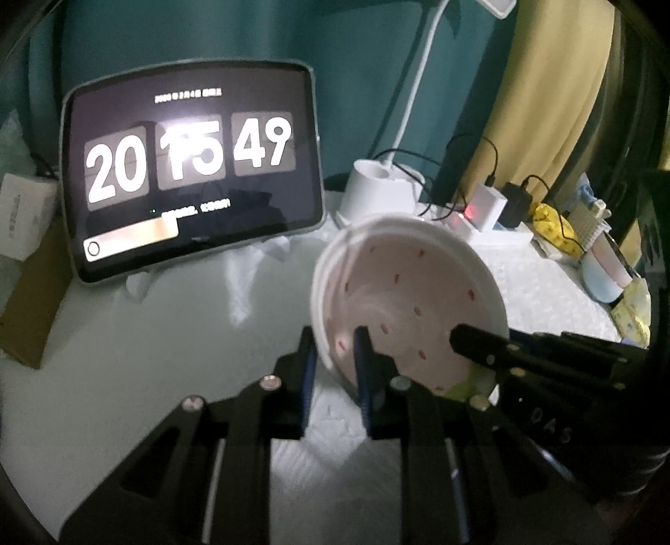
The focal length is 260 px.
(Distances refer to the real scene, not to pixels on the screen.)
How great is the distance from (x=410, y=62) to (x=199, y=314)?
0.309m

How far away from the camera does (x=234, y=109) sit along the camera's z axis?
179 millimetres

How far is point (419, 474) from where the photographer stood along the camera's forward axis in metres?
0.042

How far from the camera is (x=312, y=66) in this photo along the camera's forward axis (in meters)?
0.209

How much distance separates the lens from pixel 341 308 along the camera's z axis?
154mm

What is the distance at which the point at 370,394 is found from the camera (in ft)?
0.246

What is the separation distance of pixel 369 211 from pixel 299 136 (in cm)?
10.8

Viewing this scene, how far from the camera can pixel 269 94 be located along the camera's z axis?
0.628 feet

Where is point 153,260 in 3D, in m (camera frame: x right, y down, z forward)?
(-0.148, -0.008, 0.174)

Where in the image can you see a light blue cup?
(603,277)

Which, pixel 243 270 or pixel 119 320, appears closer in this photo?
pixel 119 320

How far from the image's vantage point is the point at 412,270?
17.1 cm

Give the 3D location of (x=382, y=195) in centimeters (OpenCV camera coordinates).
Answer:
(5.2, -7.9, 25.6)

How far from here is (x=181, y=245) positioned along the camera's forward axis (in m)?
0.187

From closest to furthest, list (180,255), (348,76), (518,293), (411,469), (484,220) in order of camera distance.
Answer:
(411,469), (180,255), (348,76), (518,293), (484,220)

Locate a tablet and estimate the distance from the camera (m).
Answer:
[193, 164], 0.175 m

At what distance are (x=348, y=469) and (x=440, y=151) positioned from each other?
1.260 ft

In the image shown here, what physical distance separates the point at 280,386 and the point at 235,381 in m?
0.090

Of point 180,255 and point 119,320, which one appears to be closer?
point 119,320

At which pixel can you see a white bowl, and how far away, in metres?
(402, 302), 0.173 metres
